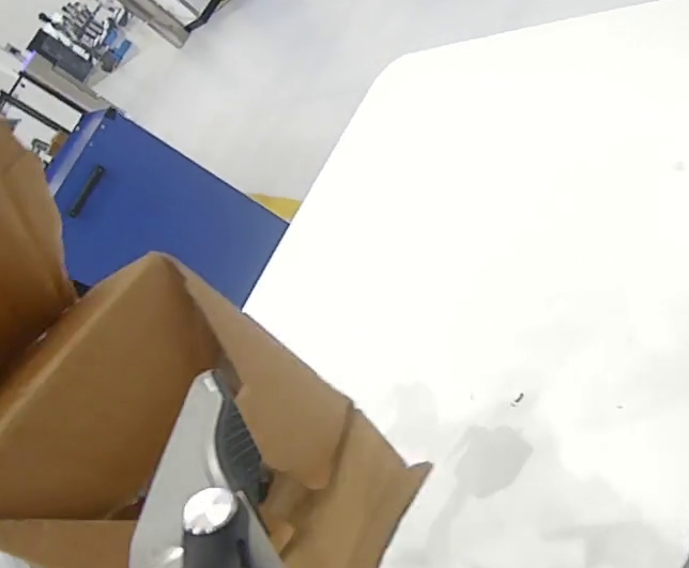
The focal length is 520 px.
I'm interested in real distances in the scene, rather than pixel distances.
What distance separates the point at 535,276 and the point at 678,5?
27.8 centimetres

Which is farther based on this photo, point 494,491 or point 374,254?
point 374,254

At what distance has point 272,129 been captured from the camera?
10.408 feet

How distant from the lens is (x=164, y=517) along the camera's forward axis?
0.302 feet

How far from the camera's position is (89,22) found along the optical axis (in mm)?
5851

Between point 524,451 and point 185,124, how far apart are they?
4.808 m

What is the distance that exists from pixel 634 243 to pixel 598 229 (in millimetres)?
34

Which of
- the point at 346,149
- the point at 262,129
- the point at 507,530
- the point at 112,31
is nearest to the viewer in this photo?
the point at 507,530

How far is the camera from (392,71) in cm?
76.5

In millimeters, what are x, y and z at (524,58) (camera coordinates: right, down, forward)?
(194, -243, 546)

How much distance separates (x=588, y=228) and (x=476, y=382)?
14.8 centimetres

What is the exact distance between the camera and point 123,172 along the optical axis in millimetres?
1471

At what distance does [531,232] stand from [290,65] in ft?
11.175

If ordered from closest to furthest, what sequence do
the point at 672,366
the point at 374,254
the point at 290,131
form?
1. the point at 672,366
2. the point at 374,254
3. the point at 290,131

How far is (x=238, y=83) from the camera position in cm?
419.9

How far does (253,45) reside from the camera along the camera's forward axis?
4413 millimetres

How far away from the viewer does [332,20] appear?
11.004 feet

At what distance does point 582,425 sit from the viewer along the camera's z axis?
0.989 ft

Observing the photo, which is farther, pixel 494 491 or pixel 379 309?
pixel 379 309

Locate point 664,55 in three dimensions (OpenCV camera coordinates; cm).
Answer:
(26.9, -19.7, 40.5)

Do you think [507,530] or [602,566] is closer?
[602,566]

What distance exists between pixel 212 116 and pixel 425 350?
4172mm

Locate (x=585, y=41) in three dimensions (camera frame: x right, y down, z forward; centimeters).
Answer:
(23.6, -24.0, 48.7)
